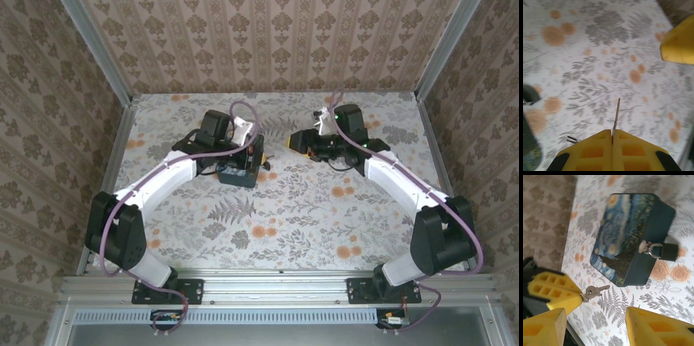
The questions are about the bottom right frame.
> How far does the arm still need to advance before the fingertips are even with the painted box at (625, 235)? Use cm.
18.8 centimetres
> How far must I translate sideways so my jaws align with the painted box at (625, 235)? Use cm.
Right: 5.9 centimetres
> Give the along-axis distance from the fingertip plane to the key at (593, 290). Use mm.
74 millimetres
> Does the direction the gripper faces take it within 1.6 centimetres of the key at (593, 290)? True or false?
False
